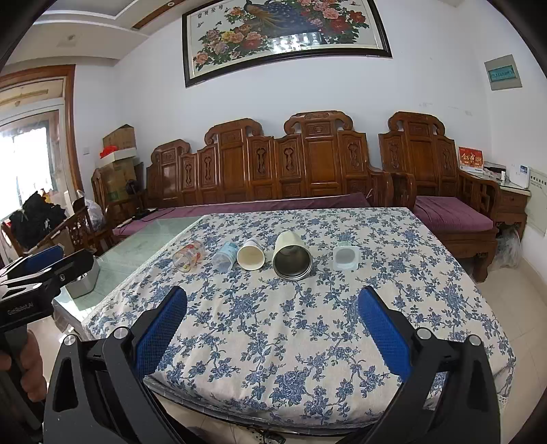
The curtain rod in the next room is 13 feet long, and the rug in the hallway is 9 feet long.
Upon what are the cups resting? The cups are resting on a white cloth with a blue floral pattern.
What is the depth value of pixel (265,114)? 1.51m
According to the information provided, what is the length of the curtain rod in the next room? The curtain rod in the next room is 13 feet long.
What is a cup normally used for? Holding drinks.
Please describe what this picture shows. The picture shows a robotic gripper facing a cloth-covered table with several cups on it, in a room with carved wooden seating and a large framed floral picture on the wall.
Let me know the depth of pixel (127,105). 1.73m
Which would the camera see as farther away: the blue-flowered tablecloth seen at (291,324) or the white paper cup seen at (251,257)? the white paper cup
Along the viewing direction, how far away is the cream steel-lined tumbler seen at (291,255)? 0.49m
